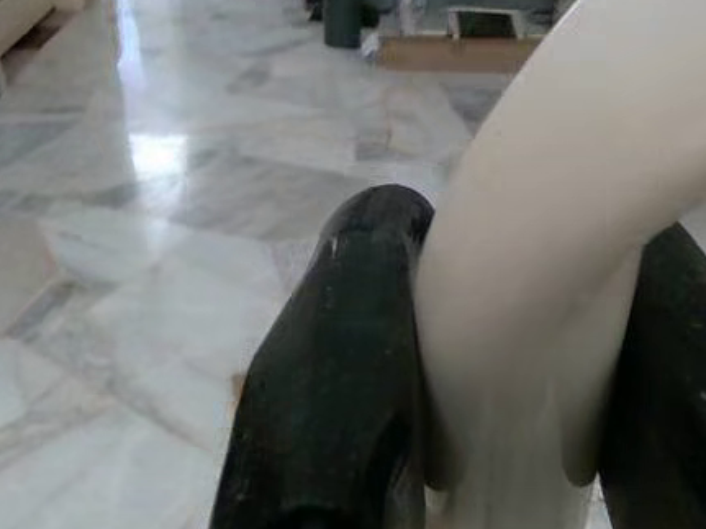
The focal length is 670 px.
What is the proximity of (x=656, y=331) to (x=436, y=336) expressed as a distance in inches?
0.80

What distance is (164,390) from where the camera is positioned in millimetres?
1080

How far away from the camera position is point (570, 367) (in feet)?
0.200

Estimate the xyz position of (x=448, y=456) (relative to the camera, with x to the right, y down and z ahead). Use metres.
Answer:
(0.010, 0.020, 0.071)

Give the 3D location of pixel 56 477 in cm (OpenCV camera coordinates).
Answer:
(-40.8, 29.2, 97.4)

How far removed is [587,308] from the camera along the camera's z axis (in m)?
0.057

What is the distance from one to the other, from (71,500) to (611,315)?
1026mm

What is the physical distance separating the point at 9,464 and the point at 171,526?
0.263m

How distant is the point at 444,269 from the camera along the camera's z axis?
62mm

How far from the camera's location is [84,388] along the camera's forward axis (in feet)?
3.563

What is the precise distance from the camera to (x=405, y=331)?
0.207 feet

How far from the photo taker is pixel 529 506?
0.075 m

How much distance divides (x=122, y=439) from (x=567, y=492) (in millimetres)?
1032

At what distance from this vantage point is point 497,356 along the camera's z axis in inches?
2.37

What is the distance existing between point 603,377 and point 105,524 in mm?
984

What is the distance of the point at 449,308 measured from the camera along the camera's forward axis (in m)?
0.061

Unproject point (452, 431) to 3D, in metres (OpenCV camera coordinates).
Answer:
(0.010, 0.017, 0.068)
